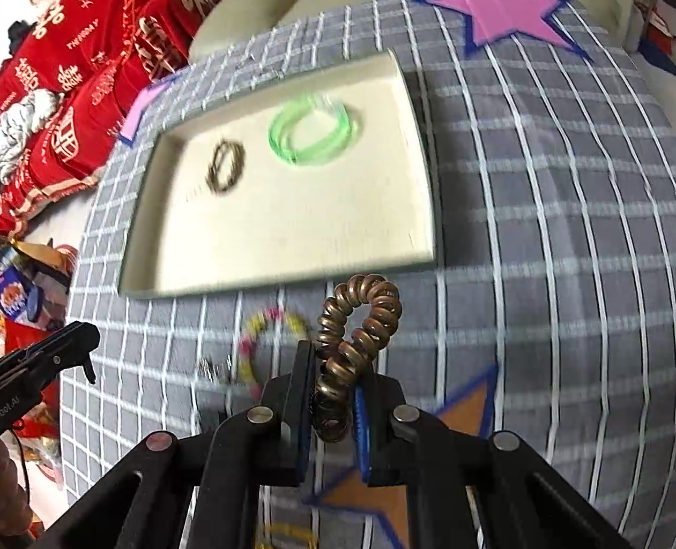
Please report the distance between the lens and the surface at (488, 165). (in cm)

~22.6 centimetres

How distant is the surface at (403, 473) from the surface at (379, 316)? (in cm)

~5.3 centimetres

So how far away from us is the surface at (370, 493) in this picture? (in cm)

~18.7 centimetres

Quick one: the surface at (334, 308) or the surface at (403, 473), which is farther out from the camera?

the surface at (334, 308)

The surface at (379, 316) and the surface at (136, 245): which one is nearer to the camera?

the surface at (379, 316)

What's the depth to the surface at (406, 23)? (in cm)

~30.5 centimetres

